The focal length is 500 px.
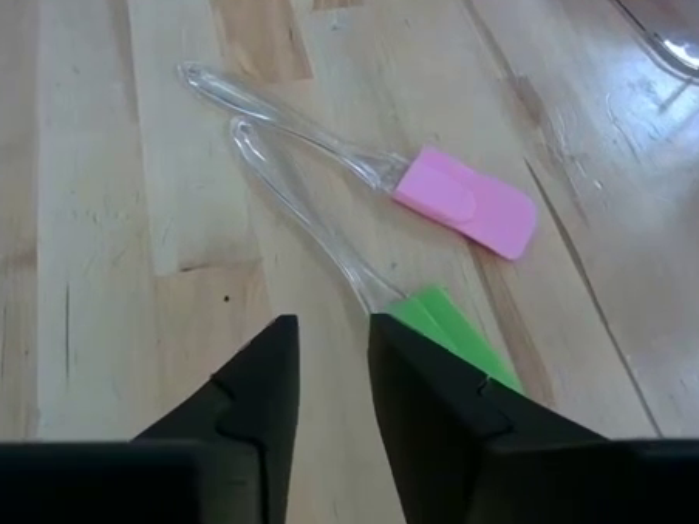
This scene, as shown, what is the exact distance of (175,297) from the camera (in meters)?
0.195

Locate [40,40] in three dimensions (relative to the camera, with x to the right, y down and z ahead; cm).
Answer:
(-15.8, -11.3, 24.0)

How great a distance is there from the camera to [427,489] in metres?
0.077

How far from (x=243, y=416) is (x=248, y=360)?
0.018 metres

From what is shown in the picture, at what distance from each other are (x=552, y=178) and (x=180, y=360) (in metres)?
0.186

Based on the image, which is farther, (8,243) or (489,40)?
(489,40)

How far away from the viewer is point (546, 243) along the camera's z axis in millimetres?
231

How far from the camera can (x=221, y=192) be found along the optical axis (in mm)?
218

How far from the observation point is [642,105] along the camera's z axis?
0.896ft

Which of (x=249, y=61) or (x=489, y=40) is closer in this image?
(x=249, y=61)

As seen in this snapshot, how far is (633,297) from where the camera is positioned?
0.740ft

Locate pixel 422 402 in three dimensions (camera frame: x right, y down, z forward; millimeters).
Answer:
(11, 21, 76)

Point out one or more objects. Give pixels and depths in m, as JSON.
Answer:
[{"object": "green spatula", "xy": [455, 334], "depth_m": 0.201}]

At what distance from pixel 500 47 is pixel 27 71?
24.5cm

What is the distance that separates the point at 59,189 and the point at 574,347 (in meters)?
0.226

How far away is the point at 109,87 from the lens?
9.18 inches

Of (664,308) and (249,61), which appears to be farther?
(249,61)

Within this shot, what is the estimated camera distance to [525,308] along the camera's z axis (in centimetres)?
21.6
